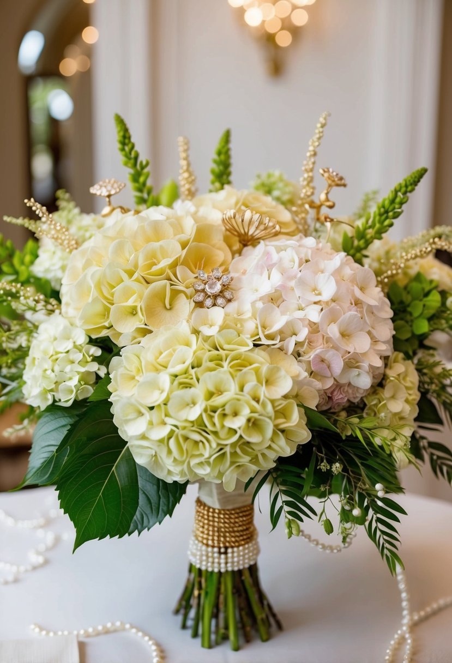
[INFO] the cream hydrangea at x=203, y=405 breadth: 159 mm
[INFO] the pearl bracelet wrap width across: 57 mm
[INFO] nearest to cam (the pink hydrangea at x=314, y=316|the pearl bracelet wrap): the pink hydrangea
[INFO] 3D distance between the cream hydrangea at x=203, y=405 and the green leaf at x=98, y=485: 128 mm
[INFO] camera-to-cream hydrangea at x=203, y=405 distance: 723 mm
[INFO] the pink hydrangea at x=314, y=316 maximum length: 151 mm
